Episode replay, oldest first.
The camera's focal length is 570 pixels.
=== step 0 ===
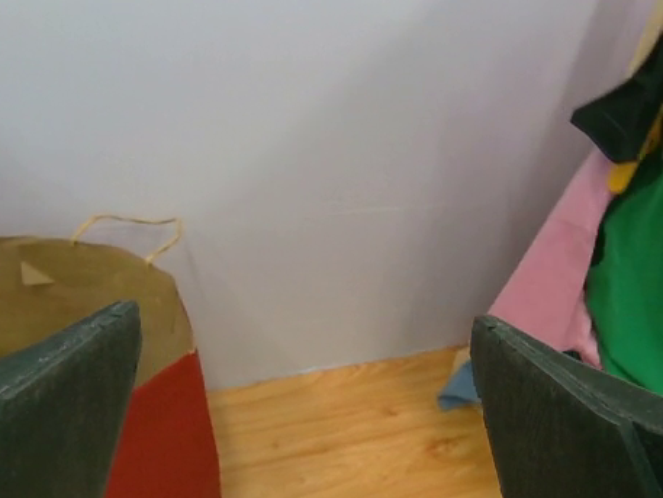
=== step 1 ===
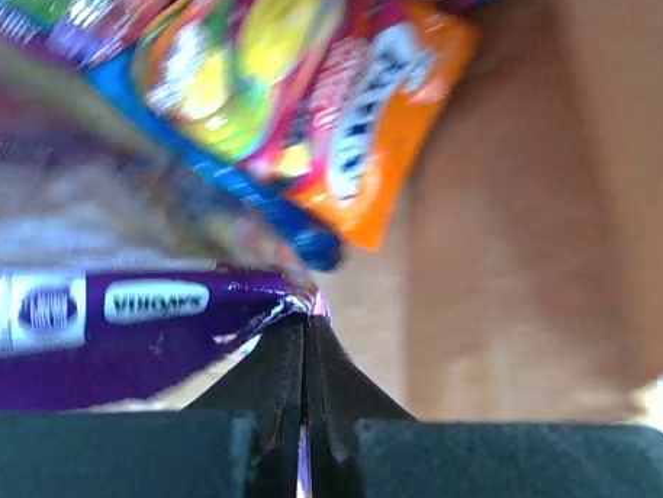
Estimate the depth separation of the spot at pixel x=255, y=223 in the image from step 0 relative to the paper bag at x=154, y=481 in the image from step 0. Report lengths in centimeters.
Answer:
It's 21.4 cm deeper.
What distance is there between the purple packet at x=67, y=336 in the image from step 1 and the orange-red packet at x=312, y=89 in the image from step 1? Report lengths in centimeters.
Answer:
The distance is about 17.6 cm.
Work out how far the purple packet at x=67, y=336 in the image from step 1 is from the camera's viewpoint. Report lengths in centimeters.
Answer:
Maybe 11.9 cm.
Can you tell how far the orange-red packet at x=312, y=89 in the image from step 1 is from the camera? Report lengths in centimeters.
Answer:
It's 26.1 cm away.
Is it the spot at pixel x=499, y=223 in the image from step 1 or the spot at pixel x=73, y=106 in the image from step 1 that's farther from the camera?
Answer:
The spot at pixel x=499, y=223 in the image from step 1 is further.
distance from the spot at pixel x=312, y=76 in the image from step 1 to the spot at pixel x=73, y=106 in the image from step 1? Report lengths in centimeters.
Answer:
Around 10.4 cm.
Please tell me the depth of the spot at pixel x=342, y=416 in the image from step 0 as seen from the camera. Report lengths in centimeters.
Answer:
Estimated at 68.0 cm.
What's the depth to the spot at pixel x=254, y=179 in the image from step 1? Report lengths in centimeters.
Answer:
26.1 cm from the camera.
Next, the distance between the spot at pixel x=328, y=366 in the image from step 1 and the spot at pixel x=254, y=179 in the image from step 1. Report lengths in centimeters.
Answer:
It's about 17.1 cm.
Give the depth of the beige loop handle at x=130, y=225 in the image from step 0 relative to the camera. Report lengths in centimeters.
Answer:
52.9 cm or so.
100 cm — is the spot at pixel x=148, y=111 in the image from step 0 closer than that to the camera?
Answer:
yes
